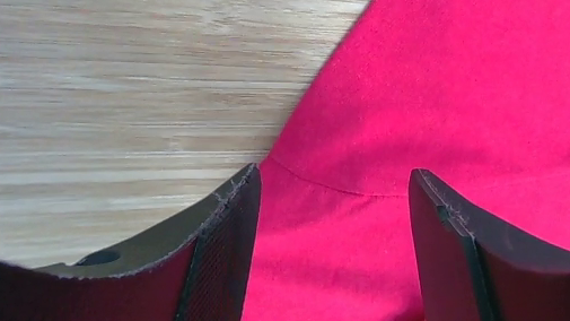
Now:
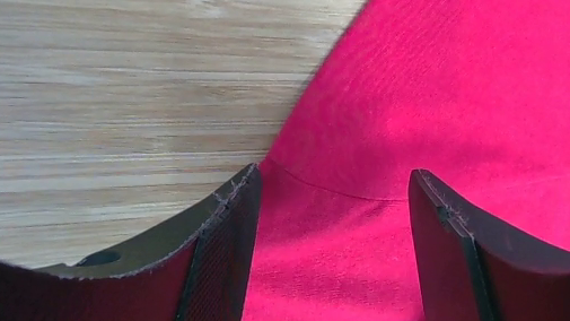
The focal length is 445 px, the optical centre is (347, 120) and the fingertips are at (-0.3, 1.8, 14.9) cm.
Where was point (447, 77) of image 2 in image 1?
[430, 86]
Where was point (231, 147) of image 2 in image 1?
[237, 147]
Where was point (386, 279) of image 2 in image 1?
[377, 270]
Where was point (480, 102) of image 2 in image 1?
[461, 109]
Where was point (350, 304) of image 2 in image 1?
[343, 293]
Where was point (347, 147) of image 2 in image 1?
[340, 148]
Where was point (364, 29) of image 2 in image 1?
[354, 44]
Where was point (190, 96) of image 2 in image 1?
[202, 102]
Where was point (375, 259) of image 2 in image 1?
[366, 251]
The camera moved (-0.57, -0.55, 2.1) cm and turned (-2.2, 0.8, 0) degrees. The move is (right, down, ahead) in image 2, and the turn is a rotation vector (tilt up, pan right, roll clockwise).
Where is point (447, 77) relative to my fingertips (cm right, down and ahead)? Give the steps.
Same point in image 1: (430, 86)
Lens distortion: small
With the camera's turn undone = (430, 86) rotated by (2.2, -0.8, 0) degrees = (424, 69)
Parallax in x = 424 - 447 = -23 px
Pixels from centre = 424 - 347 = 77 px
Depth = (focal length * move right - pixels from centre * move ahead) / parallax = (445 * (-0.57) - 77 * 2.1) / (-23) = (-253.65 - 161.7) / (-23) = -415.35 / (-23) = 18.1 cm
Right of the camera = (x - centre x) * depth / focal length = (447 - 347) * 18.1 / 445 = 4.1 cm
Down from the camera = (y - centre y) * depth / focal length = (77 - 120) * 18.1 / 445 = -1.7 cm
Offset = (right, down, depth) - fingertips = (4.1, -1.7, 18.1) - (-0.3, 1.8, 14.9) = (4.4, -3.5, 3.2) cm
Between the fingers? no
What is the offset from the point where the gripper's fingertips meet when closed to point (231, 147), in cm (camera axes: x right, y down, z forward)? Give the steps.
Same point in image 1: (237, 147)
Lens distortion: small
With the camera's turn undone = (237, 147) rotated by (2.2, -0.8, 0) degrees = (231, 130)
Parallax in y = 130 - 147 = -17 px
Pixels from centre = 130 - 120 = 10 px
Depth = (focal length * move down - pixels from centre * move ahead) / parallax = (445 * (-0.55) - 10 * 2.1) / (-17) = (-244.75 - 21) / (-17) = -265.75 / (-17) = 15.6 cm
Right of the camera = (x - centre x) * depth / focal length = (231 - 347) * 15.6 / 445 = -4.1 cm
Down from the camera = (y - centre y) * depth / focal length = (147 - 120) * 15.6 / 445 = 0.9 cm
Offset = (right, down, depth) - fingertips = (-4.1, 0.9, 15.6) - (-0.3, 1.8, 14.9) = (-3.8, -0.9, 0.7) cm
Between the fingers? maybe
